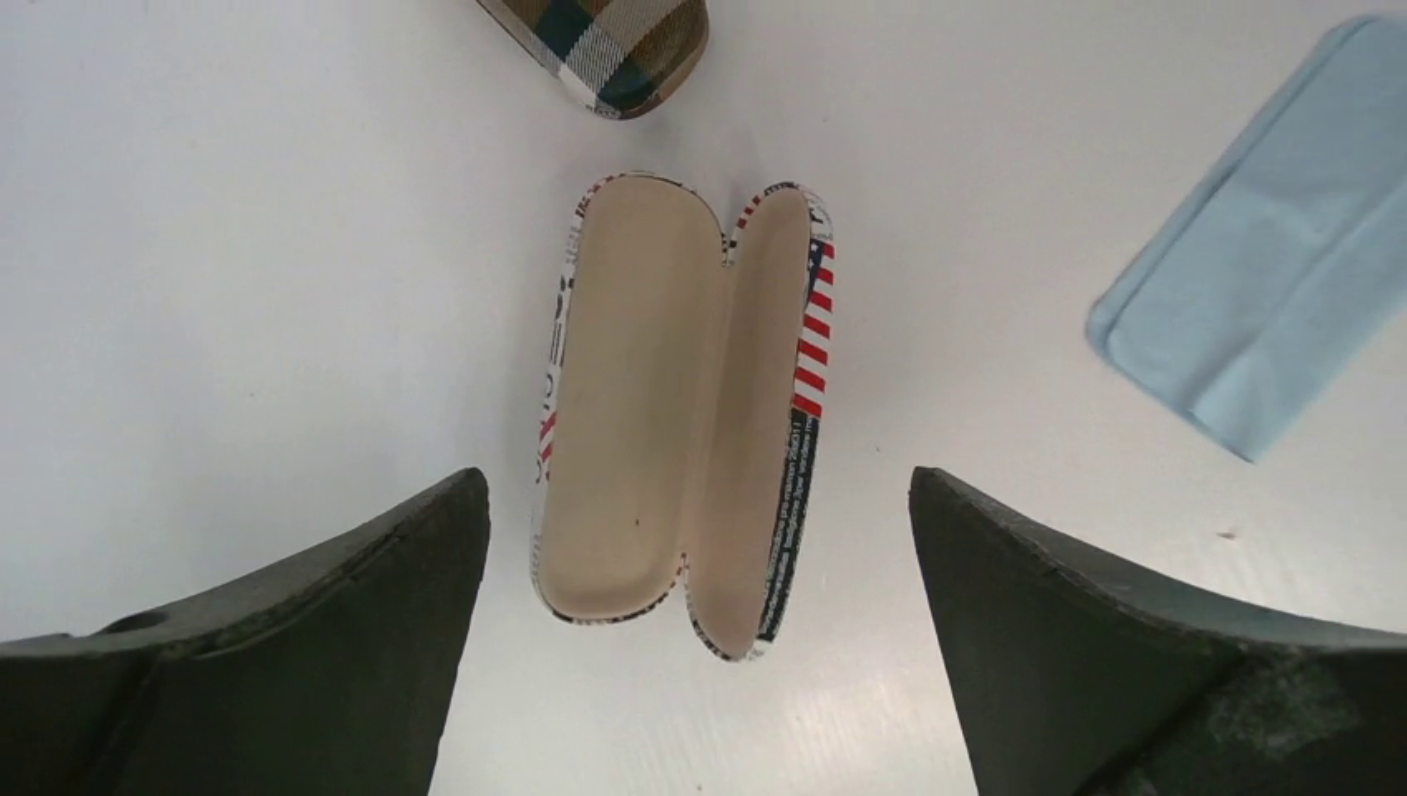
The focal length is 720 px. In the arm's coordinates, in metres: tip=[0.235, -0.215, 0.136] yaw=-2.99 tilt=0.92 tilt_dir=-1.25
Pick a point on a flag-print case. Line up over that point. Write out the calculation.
Flag-print case: pixel (691, 330)
Going straight down, the gripper lands at: (758, 460)
Gap right in the image ~ -0.029 m
Gap up in the image ~ 0.045 m
Image right, in the arm's axes = (cos(yaw), sin(yaw)) = (cos(-2.99), sin(-2.99)) = (-0.989, -0.151)
Image up, in the arm's axes = (-sin(yaw), cos(yaw)) = (0.151, -0.989)
Move = gap right * image right + gap up * image up = -0.029 * (-0.989, -0.151) + 0.045 * (0.151, -0.989) = (0.035, -0.040) m
New position = tip + move = (0.235, -0.215) + (0.035, -0.040) = (0.270, -0.255) m
Length of the move = sqrt(0.035**2 + (-0.040)**2) = 0.053 m
Lined up before moving (within 0.02 m)? 0.053 >= 0.02, so no
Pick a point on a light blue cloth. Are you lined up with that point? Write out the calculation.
Light blue cloth: pixel (1263, 286)
Going straight down, the gripper lands at: (758, 460)
Gap right in the image ~ 0.161 m
Gap up in the image ~ 0.056 m
Image right, in the arm's axes = (cos(yaw), sin(yaw)) = (cos(-2.99), sin(-2.99)) = (-0.989, -0.151)
Image up, in the arm's axes = (-sin(yaw), cos(yaw)) = (0.151, -0.989)
Move = gap right * image right + gap up * image up = 0.161 * (-0.989, -0.151) + 0.056 * (0.151, -0.989) = (-0.151, -0.080) m
New position = tip + move = (0.235, -0.215) + (-0.151, -0.080) = (0.084, -0.295) m
Length of the move = sqrt((-0.151)**2 + (-0.080)**2) = 0.171 m
Lined up (within 0.02 m)? 0.171 >= 0.02, so no
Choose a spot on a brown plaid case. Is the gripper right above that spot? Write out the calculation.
Brown plaid case: pixel (618, 45)
Going straight down, the gripper lands at: (758, 460)
Gap right in the image ~ -0.050 m
Gap up in the image ~ 0.143 m
Image right, in the arm's axes = (cos(yaw), sin(yaw)) = (cos(-2.99), sin(-2.99)) = (-0.989, -0.151)
Image up, in the arm's axes = (-sin(yaw), cos(yaw)) = (0.151, -0.989)
Move = gap right * image right + gap up * image up = -0.050 * (-0.989, -0.151) + 0.143 * (0.151, -0.989) = (0.071, -0.134) m
New position = tip + move = (0.235, -0.215) + (0.071, -0.134) = (0.306, -0.349) m
Length of the move = sqrt(0.071**2 + (-0.134)**2) = 0.152 m
Lined up (within 0.02 m)? 0.152 >= 0.02, so no
